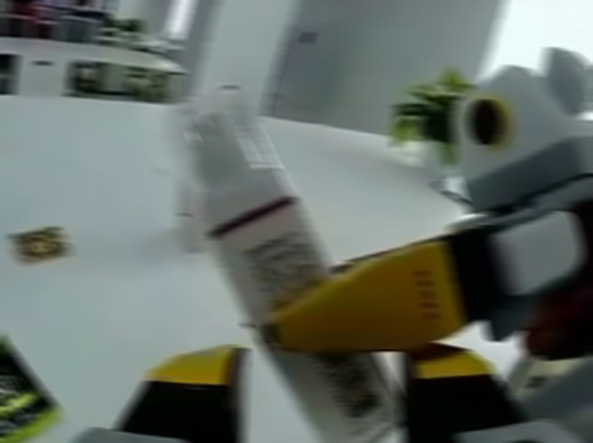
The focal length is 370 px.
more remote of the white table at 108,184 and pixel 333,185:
Pixel 333,185
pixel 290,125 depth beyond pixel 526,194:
1176mm
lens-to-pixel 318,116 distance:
3355mm
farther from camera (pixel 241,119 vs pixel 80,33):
Pixel 80,33
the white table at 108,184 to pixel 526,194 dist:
553mm
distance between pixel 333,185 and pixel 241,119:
711mm
